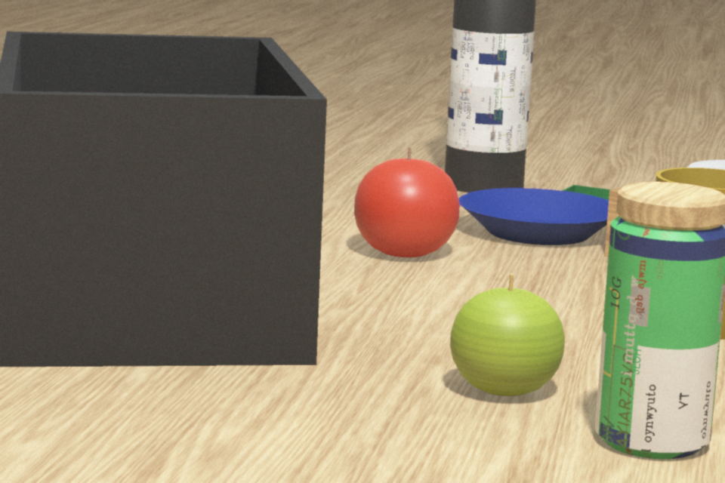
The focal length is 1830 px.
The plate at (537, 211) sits 159.4 cm from the camera.
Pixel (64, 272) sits 111.6 cm from the camera.
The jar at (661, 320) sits 98.9 cm from the camera.
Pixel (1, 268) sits 111.0 cm from the camera.
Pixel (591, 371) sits 116.8 cm from the camera.
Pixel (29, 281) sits 111.4 cm from the camera.
